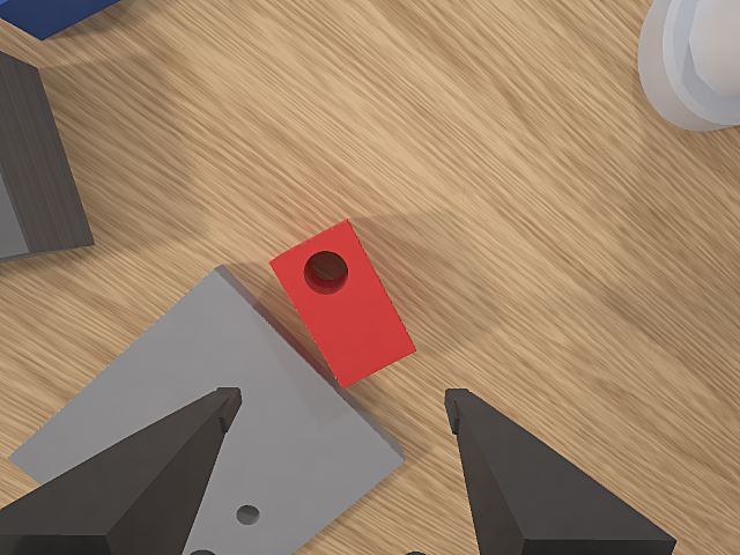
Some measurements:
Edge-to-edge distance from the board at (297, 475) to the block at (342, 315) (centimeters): 1.2 centimetres
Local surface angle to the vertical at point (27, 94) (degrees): 0 degrees
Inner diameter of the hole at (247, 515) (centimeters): 1.4 centimetres
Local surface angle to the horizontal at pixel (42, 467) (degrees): 0 degrees
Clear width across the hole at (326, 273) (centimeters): 2.1 centimetres
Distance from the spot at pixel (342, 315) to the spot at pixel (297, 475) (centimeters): 11.4 centimetres
